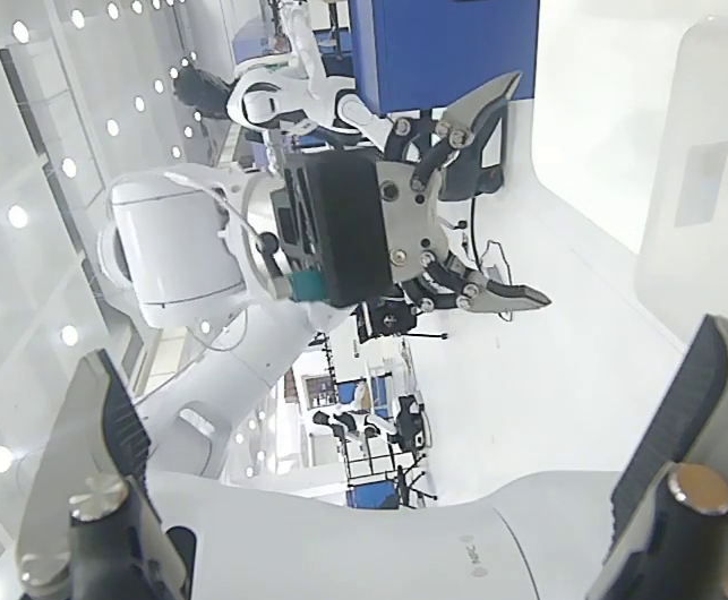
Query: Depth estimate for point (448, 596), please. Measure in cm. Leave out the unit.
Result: 41.3
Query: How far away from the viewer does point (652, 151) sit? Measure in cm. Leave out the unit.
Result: 51.3
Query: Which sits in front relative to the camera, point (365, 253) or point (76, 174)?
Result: point (365, 253)
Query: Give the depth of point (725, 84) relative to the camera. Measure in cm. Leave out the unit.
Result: 33.9
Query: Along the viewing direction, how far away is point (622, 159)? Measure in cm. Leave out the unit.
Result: 56.0
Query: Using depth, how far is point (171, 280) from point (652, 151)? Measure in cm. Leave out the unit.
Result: 44.8
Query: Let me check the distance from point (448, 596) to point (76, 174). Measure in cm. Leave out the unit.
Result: 597.0
